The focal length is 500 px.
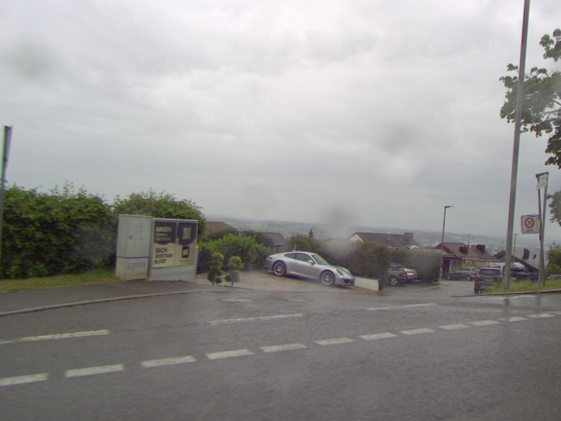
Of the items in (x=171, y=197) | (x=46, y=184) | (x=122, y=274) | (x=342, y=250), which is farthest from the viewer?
(x=342, y=250)

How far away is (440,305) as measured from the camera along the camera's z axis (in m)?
8.48

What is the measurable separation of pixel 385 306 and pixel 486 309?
1.70 meters

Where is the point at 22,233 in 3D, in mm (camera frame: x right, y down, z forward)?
(-6062, 537, 12448)

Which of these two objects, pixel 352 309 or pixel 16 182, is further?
pixel 16 182

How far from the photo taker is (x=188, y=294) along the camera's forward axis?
1046 cm

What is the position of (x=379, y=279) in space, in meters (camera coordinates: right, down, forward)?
(5.09, 3.40, 25.03)

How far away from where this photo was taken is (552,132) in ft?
56.3

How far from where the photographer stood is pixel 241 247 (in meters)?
23.9

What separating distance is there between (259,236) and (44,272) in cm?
1880

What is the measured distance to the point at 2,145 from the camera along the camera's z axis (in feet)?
31.8

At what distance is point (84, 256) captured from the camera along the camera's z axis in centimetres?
1351

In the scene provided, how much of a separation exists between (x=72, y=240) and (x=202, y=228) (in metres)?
3.58

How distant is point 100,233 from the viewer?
1349cm

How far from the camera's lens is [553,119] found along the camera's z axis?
18.1 m

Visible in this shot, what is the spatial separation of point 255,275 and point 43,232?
31.8ft

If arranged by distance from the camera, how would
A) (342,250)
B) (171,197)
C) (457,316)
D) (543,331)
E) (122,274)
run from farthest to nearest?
(342,250) → (543,331) → (171,197) → (122,274) → (457,316)

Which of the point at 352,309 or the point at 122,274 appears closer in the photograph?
the point at 352,309

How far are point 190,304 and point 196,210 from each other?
6.74 metres

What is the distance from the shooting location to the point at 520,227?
18.3 metres

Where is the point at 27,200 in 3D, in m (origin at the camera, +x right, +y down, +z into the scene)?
(-6.00, -0.23, 12.55)

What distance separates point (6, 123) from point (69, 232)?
408 cm

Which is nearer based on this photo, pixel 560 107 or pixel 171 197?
pixel 171 197
